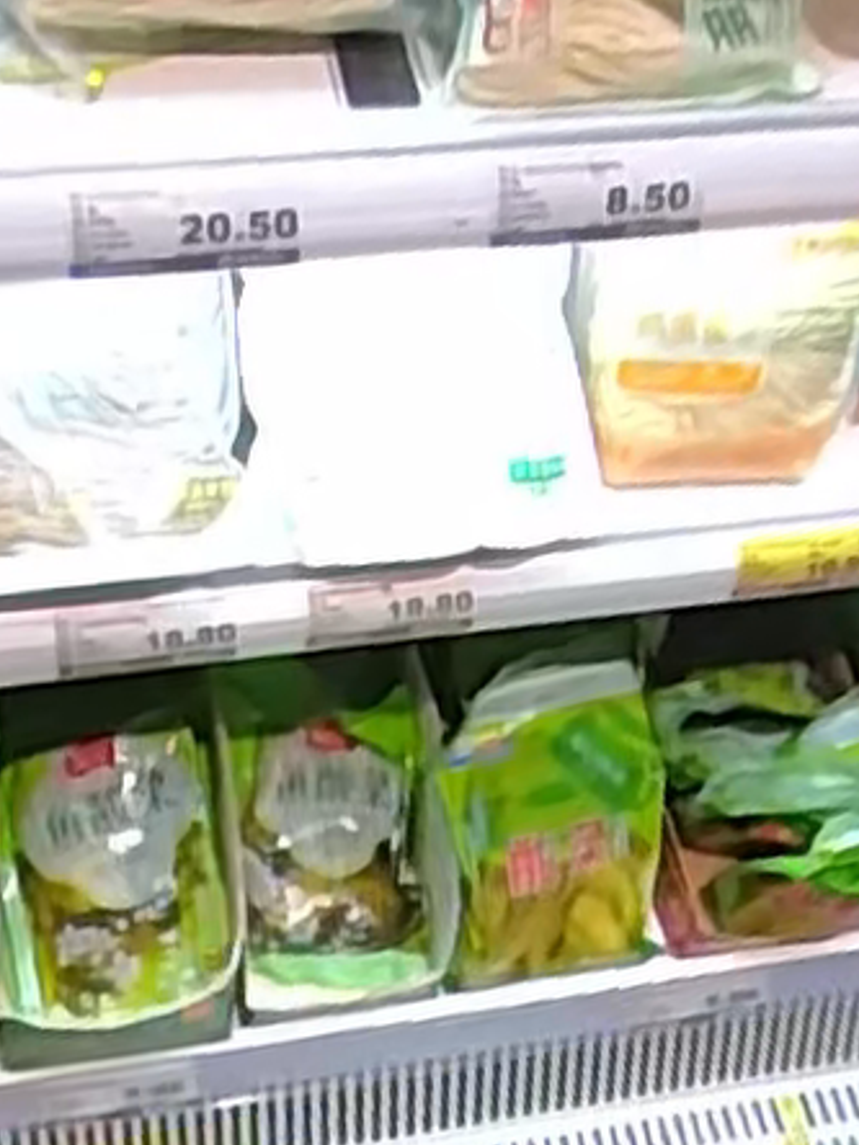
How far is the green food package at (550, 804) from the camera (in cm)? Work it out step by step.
Opposite edges: (550, 664), (550, 976)
True size ≈ 19.0 cm
Apparent size = 976 − 664 = 312 px
Focal length ≈ 1720 px
Depth = focal length × true size / apparent size = 1720 × 19.0 / 312 = 104.7 cm
